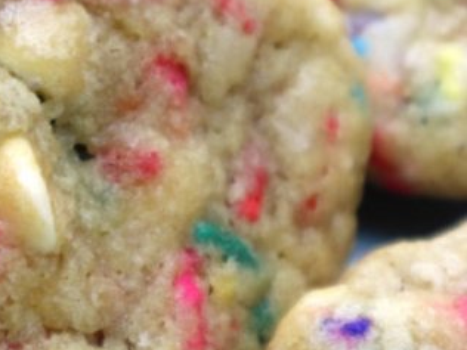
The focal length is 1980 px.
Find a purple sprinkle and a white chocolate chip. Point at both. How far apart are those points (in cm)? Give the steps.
Purple sprinkle: at (348, 327), depth ≈ 18.9 cm
White chocolate chip: at (21, 195), depth ≈ 18.4 cm
Difference across the image ≈ 3.4 cm
Depth difference = 18.9 - 18.4 = 0.5 cm
Straight-line distance = √(difference across the image² + depth difference²) = √(3.4² + 0.5²) = 3.4 cm
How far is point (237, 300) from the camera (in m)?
0.204
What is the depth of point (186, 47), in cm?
20.5
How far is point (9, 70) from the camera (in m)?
0.189
